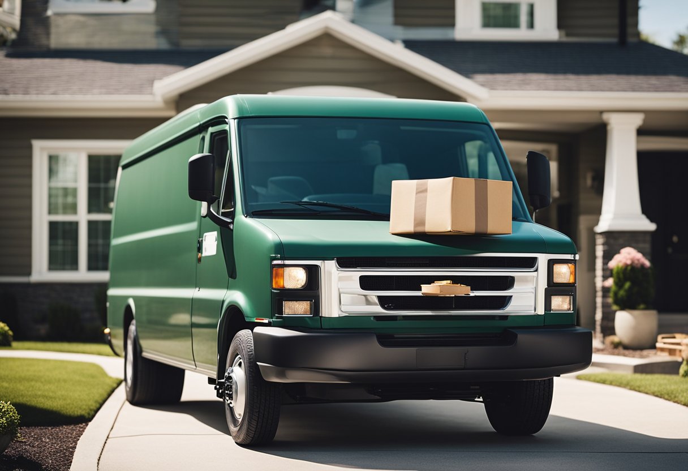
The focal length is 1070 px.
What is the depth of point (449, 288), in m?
6.871
